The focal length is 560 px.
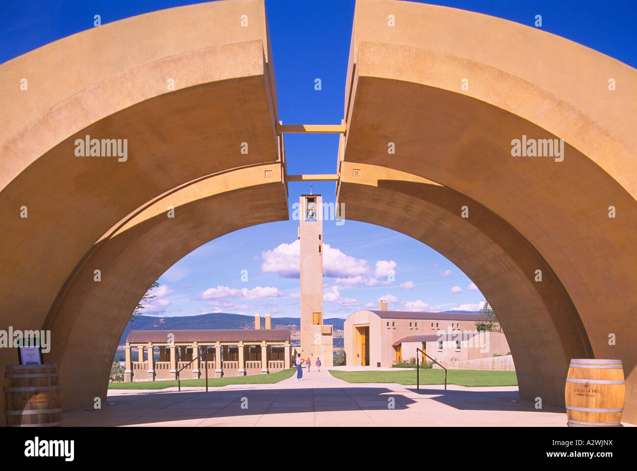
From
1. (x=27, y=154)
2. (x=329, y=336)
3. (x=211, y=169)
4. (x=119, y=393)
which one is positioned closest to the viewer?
(x=27, y=154)

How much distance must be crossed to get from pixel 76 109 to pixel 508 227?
10529 mm

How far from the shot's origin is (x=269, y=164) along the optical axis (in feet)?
49.4

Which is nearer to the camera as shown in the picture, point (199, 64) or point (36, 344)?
point (199, 64)

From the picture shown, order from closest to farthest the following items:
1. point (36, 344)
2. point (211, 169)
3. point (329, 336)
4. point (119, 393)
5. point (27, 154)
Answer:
1. point (27, 154)
2. point (36, 344)
3. point (211, 169)
4. point (119, 393)
5. point (329, 336)

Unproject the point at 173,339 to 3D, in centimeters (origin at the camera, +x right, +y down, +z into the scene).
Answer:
(-1133, 810, 4375)

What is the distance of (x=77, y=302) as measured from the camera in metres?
13.9

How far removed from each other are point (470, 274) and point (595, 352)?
631 centimetres

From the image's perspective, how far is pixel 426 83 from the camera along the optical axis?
8992mm

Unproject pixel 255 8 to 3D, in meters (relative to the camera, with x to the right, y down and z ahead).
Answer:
(-1.05, -3.78, 9.35)

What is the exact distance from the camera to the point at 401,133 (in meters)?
11.0

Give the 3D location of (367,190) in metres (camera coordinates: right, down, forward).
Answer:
(1.36, -1.23, 15.49)

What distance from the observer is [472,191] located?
12.7m

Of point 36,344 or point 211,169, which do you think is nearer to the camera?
point 36,344

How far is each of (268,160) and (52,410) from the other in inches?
267

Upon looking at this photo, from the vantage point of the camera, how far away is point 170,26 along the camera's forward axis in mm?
9438

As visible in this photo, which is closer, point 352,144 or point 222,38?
point 222,38

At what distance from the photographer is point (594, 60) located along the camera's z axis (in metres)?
9.24

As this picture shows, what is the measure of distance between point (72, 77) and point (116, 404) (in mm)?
10972

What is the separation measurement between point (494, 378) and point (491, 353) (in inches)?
1067

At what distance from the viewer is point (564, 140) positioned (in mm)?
8828

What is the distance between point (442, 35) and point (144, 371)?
137 feet

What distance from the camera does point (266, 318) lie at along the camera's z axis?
63312mm
